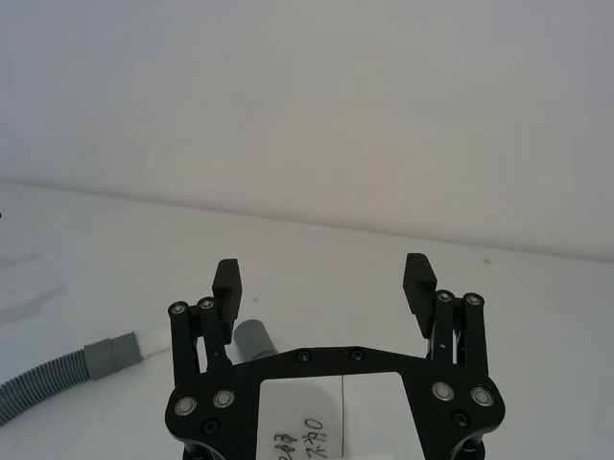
> Going by depth from the camera, is point (x=527, y=36) the nearer one relative to point (x=457, y=253)? (yes/no)
yes
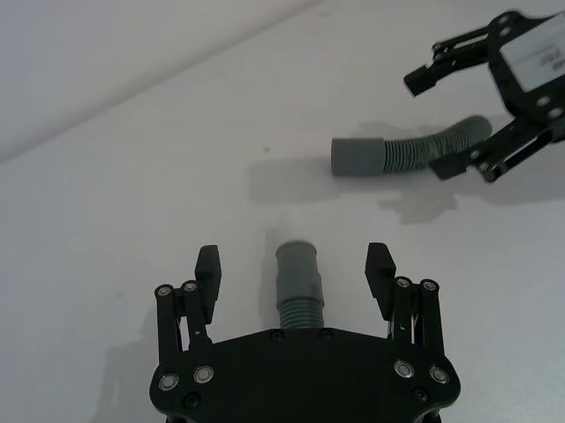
> Going by depth from the camera, is point (x=193, y=70) the nearer one relative to point (x=319, y=405)? (yes/no)
no
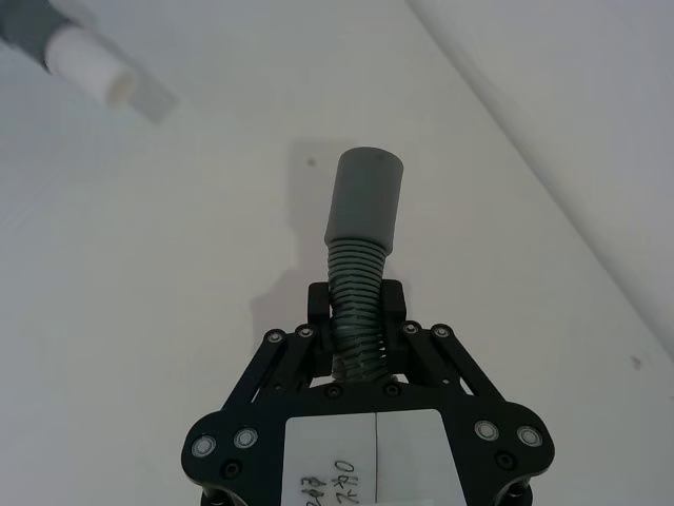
> Going by depth from the camera, is point (x=163, y=403) the nearer one relative to point (x=479, y=67)? (yes/no)
yes
